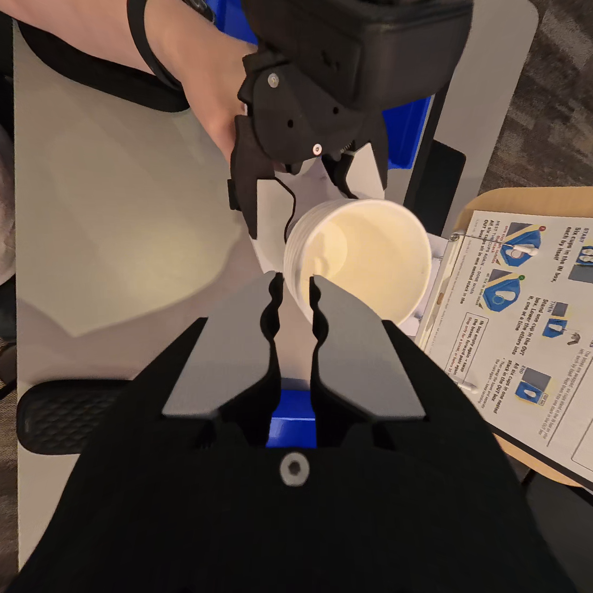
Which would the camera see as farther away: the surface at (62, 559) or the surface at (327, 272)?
the surface at (327, 272)
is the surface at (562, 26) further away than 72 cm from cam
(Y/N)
Y
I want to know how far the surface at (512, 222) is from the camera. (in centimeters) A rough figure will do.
approximately 33 cm
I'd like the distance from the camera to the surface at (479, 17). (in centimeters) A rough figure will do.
approximately 43 cm
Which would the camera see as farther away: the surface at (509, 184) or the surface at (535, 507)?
the surface at (509, 184)
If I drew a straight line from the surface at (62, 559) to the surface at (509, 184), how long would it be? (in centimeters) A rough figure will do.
approximately 209 cm
